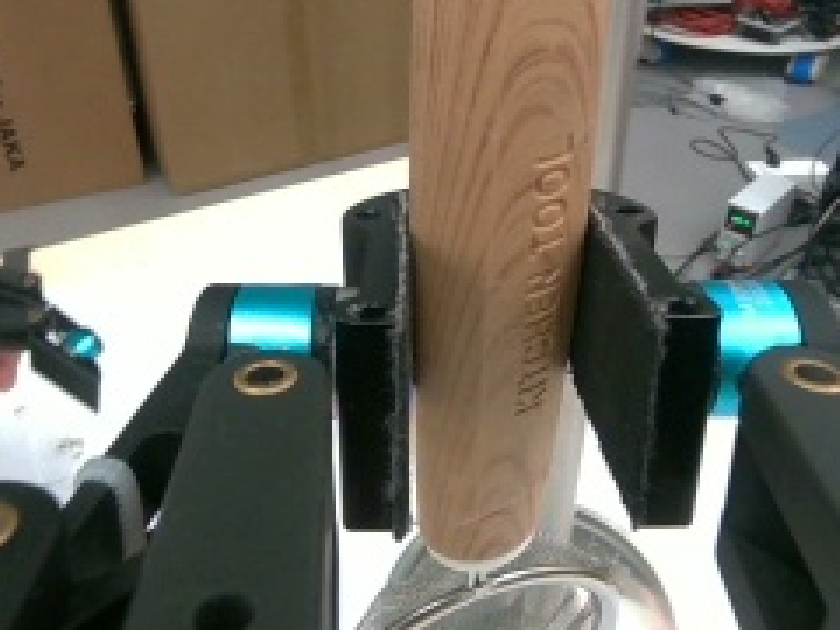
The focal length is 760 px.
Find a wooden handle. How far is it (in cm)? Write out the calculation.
Location: (502, 327)
Edges: (412, 182), (590, 191)
Apparent span = √((590 - 412)² + (191 - 182)²) = 178 px
Actual span ≈ 2.1 cm
Depth = focal length × actual span / apparent span = 760 × 2.1 / 178 = 9.0 cm
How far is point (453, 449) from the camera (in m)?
0.109
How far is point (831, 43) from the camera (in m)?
2.788
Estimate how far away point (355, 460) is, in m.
0.083
